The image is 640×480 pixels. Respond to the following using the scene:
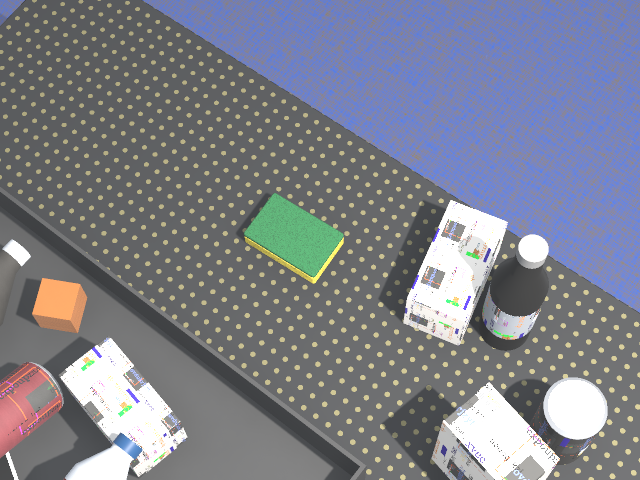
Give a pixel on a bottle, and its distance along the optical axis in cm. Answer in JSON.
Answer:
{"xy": [515, 296], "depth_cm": 128.7}

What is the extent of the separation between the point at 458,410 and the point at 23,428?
46.6 centimetres

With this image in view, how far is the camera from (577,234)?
2.514 m

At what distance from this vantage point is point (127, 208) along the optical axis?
59.19 inches

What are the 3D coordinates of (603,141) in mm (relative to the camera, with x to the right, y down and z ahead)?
(595, -207, 2598)

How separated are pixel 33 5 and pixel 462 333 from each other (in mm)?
715

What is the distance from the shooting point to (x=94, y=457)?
4.172 feet

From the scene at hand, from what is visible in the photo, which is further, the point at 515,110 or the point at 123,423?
the point at 515,110

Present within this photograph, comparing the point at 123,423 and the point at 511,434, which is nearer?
the point at 511,434

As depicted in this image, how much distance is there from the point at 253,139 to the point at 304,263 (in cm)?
19.1

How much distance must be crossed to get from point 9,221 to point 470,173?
4.211ft

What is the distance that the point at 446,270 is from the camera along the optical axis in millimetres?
1377

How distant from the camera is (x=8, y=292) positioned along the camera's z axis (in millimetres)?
1408

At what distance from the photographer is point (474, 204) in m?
2.544

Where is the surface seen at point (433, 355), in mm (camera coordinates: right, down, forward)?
(131, 133, 1425)

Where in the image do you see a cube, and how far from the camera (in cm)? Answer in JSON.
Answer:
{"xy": [59, 305], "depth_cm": 140.3}

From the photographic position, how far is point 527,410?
1.397 metres

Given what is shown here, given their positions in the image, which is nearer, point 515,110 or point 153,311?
point 153,311

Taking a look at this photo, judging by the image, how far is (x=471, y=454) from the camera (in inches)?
48.09
